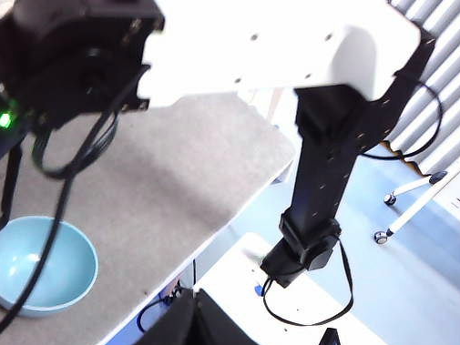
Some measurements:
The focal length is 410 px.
the blue bowl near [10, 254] offset from gripper (L/R):
left by 21.2 cm
gripper approach offset of the blue bowl:
32.6 cm
